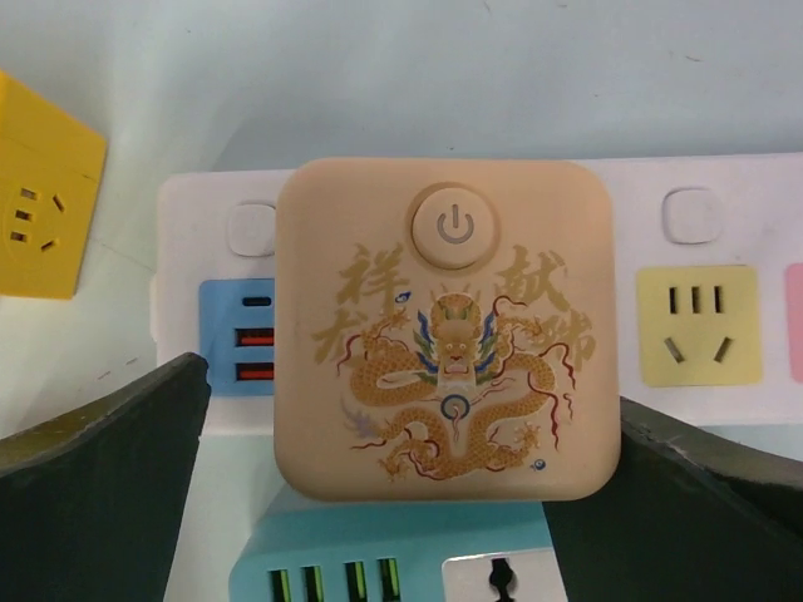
**Question:** Consider two statements: the round power button at pixel (456, 218) is to the right of the white power strip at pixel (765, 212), and the round power button at pixel (456, 218) is to the left of the white power strip. Which statement fails, the first claim or the second claim?
(A) the second claim
(B) the first claim
**Answer:** B

**Question:** If only the left half of the picture were kept, would the white power strip be cropped out?
(A) yes
(B) no
**Answer:** A

**Question:** Of the statements the white power strip is nearer or the round power button at pixel (456, 218) is nearer, regarding closeness to the lens, which one is an error?
(A) the round power button is nearer
(B) the white power strip is nearer
**Answer:** B

